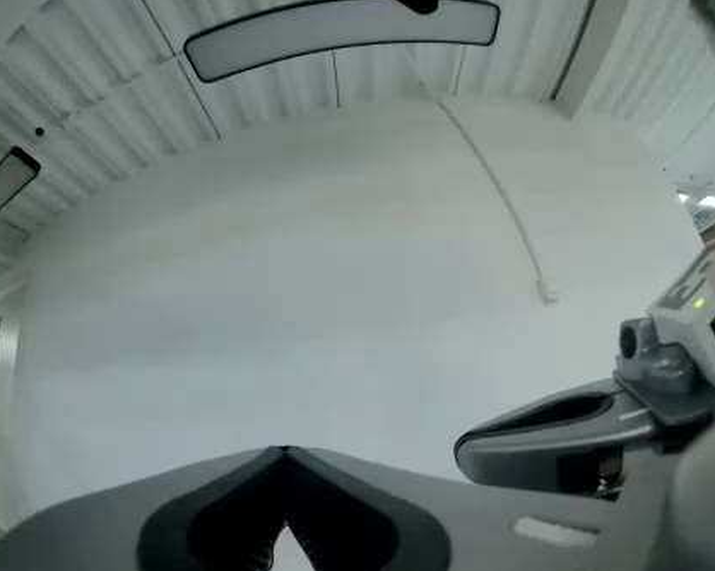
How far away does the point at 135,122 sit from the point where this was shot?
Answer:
approx. 0.970 metres
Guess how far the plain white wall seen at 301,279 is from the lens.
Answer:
approx. 0.929 metres
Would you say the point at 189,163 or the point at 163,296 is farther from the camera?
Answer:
the point at 189,163
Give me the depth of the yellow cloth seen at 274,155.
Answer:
no yellow cloth in this image
